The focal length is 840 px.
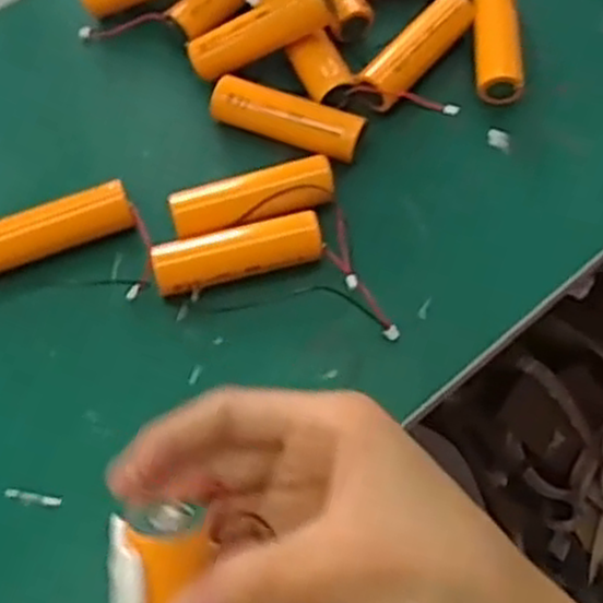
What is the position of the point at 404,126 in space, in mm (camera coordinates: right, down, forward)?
(50, -85, 400)

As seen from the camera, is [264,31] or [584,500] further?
[584,500]

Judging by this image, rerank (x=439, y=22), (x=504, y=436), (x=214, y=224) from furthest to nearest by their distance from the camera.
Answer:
(x=504, y=436) → (x=439, y=22) → (x=214, y=224)

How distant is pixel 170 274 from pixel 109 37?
0.148m

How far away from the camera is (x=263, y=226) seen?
14.21 inches

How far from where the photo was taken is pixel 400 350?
35.5 centimetres

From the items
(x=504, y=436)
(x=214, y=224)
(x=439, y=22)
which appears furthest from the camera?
(x=504, y=436)

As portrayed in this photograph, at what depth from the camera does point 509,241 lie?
1.231 feet

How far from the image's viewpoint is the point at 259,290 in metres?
0.366

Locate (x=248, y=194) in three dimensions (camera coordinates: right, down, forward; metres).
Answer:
(-0.023, -0.047, 0.366)

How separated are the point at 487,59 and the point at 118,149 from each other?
18.4cm

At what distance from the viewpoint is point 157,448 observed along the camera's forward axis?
0.820 feet

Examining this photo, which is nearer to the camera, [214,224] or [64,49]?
[214,224]

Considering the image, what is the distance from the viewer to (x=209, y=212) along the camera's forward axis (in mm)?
364

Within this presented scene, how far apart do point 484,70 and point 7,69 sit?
0.238 m

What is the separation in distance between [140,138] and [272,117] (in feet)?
0.231

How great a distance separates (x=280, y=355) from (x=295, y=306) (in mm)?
22

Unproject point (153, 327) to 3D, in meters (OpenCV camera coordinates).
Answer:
(-0.064, 0.011, 0.365)

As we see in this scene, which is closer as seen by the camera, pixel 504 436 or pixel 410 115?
pixel 410 115

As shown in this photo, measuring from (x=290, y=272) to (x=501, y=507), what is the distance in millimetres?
434

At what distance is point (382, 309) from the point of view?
0.361 meters

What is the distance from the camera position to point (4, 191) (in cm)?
39.5

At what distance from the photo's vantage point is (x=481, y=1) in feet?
1.346
